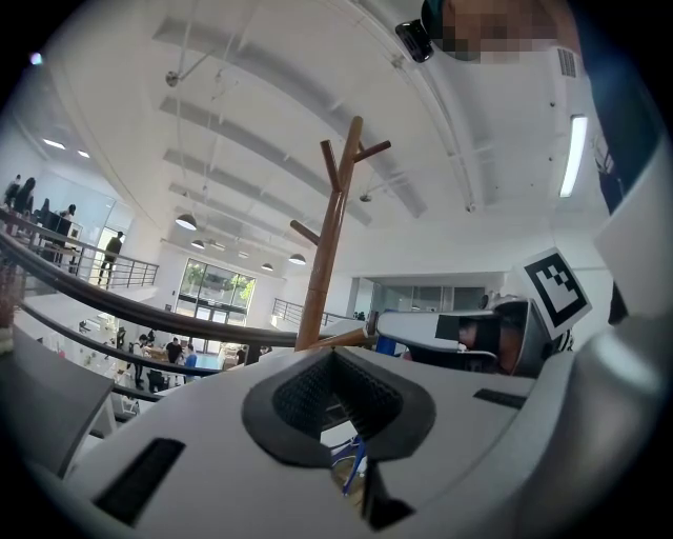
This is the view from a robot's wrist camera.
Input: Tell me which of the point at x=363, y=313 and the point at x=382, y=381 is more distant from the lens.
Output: the point at x=363, y=313
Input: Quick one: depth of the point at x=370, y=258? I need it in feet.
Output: 14.6 ft
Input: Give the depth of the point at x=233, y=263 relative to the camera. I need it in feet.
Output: 18.5 ft
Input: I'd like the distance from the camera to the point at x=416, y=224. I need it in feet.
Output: 12.4 ft
